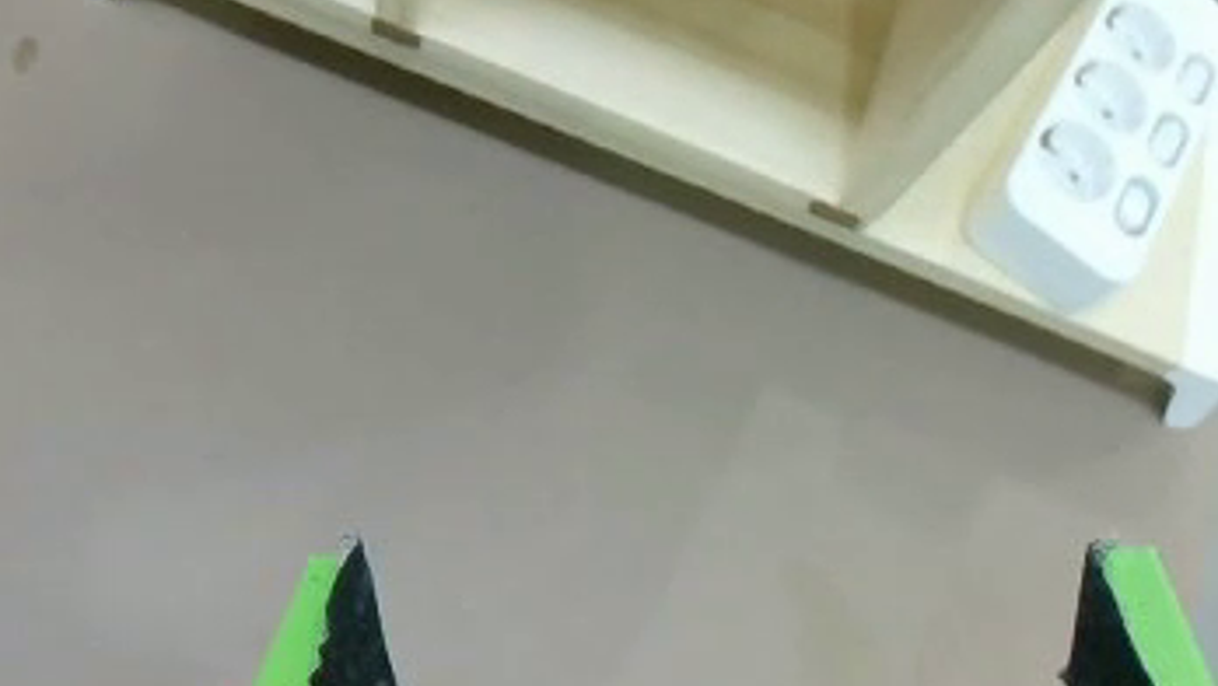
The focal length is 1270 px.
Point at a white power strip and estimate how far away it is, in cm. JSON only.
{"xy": [1069, 211], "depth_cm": 50.1}
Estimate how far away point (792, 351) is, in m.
0.549
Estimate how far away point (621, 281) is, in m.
0.540
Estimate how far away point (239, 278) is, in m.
0.498
